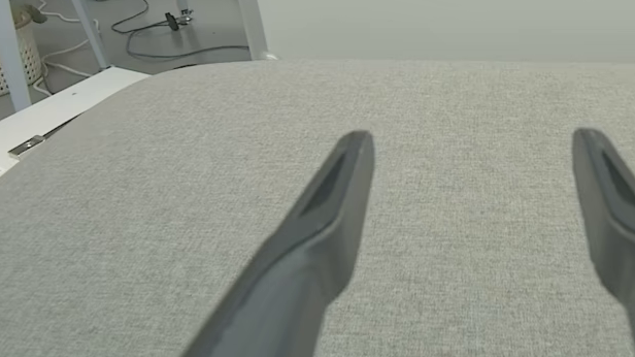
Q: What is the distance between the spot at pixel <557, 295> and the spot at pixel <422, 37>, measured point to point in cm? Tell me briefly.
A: ~53 centimetres
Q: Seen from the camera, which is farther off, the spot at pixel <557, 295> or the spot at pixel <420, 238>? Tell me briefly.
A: It would be the spot at pixel <420, 238>.
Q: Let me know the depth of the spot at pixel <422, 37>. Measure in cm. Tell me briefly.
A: It's about 69 centimetres away.
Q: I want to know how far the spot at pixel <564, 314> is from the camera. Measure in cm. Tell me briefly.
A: Roughly 22 centimetres from the viewpoint.
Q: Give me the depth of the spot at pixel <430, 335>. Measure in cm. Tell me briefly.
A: 23 centimetres.
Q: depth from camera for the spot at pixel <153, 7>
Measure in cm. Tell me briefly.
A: The camera is 183 centimetres from the spot at pixel <153, 7>.
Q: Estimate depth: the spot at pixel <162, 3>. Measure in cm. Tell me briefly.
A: The camera is 186 centimetres from the spot at pixel <162, 3>.
